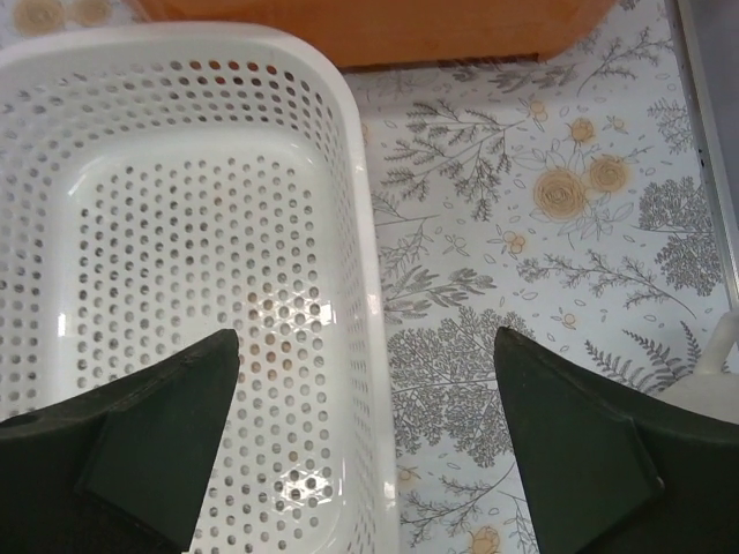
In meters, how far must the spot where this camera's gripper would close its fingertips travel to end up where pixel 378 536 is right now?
0.125

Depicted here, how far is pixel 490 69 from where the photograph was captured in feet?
1.155

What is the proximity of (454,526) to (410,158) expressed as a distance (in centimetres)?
25.8

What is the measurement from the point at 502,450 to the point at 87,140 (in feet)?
1.175

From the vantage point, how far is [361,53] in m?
0.313

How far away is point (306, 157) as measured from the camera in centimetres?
33.1

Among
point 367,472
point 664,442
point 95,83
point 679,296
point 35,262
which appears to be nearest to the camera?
point 664,442

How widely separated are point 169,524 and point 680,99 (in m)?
0.431

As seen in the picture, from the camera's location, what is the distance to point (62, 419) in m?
0.075

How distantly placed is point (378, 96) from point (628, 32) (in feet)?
0.692

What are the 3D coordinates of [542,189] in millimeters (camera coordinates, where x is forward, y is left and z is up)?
(337, -128, 69)

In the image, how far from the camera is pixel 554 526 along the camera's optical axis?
100 millimetres

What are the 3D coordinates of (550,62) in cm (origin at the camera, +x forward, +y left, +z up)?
(35.5, -14.2, 17.3)

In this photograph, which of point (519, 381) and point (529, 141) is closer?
point (519, 381)

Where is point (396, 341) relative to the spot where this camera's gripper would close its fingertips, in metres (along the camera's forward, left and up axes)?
(0.167, -0.020, -0.022)

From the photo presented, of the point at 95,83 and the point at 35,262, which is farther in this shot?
the point at 35,262

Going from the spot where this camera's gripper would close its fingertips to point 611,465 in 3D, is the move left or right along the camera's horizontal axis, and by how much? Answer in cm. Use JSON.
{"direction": "right", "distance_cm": 4.3}

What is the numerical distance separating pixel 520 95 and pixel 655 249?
0.506ft

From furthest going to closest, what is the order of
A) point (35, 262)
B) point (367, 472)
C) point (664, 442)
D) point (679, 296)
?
point (679, 296) > point (35, 262) > point (367, 472) > point (664, 442)

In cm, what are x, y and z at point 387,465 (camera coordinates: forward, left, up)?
(21.8, -0.8, -8.9)

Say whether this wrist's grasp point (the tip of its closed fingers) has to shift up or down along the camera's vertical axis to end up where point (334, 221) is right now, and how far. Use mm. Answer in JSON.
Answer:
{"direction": "up", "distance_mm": 62}

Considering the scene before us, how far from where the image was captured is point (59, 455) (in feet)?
0.210

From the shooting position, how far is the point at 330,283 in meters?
0.316

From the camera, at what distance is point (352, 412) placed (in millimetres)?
291

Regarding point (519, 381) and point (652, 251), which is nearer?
point (519, 381)

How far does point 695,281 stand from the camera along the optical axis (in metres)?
0.327

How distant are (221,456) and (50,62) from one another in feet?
0.846
